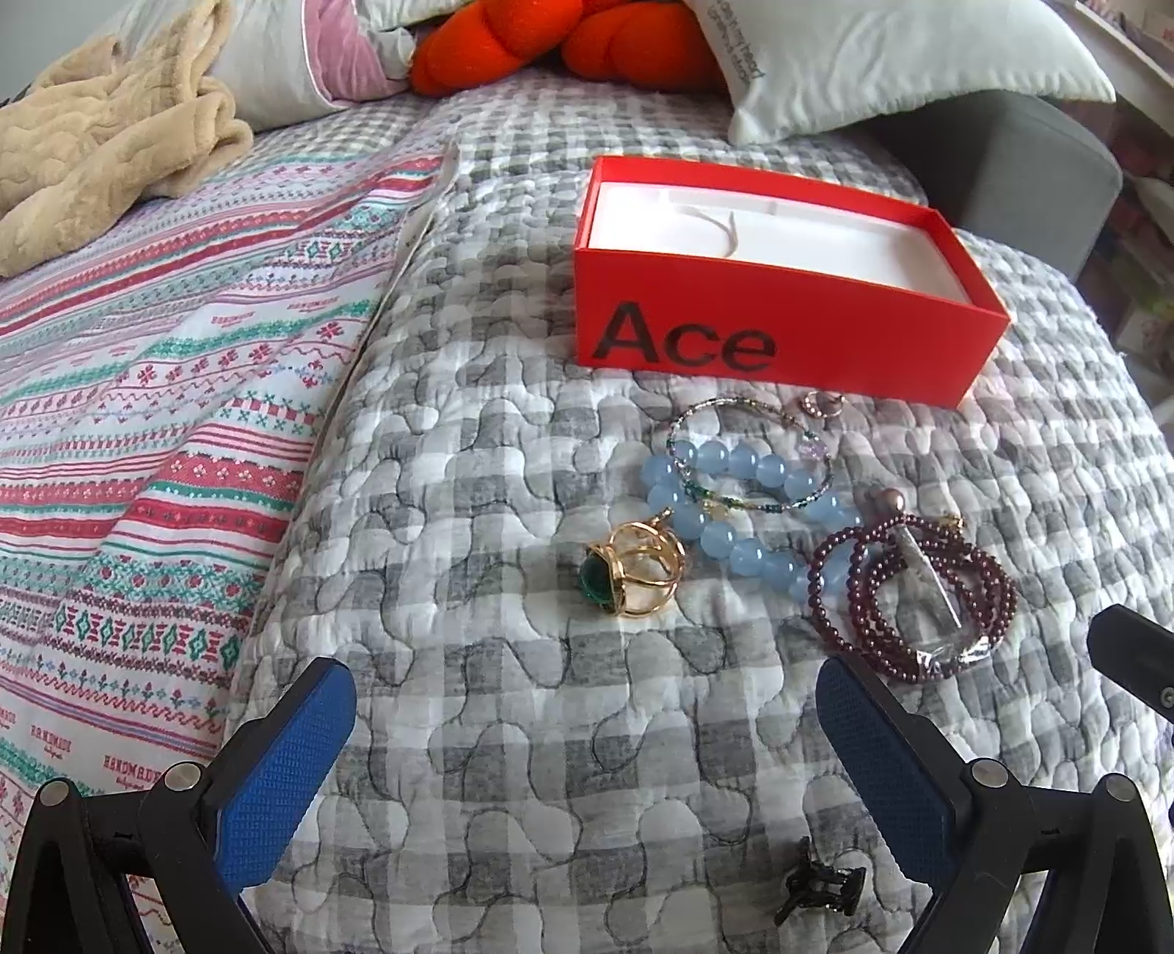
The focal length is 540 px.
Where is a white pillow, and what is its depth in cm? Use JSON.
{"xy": [800, 64], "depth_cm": 32.3}
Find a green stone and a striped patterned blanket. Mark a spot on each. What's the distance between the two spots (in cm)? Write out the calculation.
Green stone: at (593, 571), depth ~ 15.4 cm
Striped patterned blanket: at (173, 362), depth ~ 30.4 cm
Offset in the image plane ~ 32.9 cm
Depth offset = 30.4 - 15.4 = 15.0 cm
Straight-line distance = sqrt(offset in the image plane**2 + depth offset**2) = sqrt(32.9**2 + 15.0**2) = 36.2 cm
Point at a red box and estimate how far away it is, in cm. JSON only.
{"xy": [679, 312], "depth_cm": 19.1}
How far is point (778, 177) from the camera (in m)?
0.22
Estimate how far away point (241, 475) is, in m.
0.25
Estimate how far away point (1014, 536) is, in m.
0.17
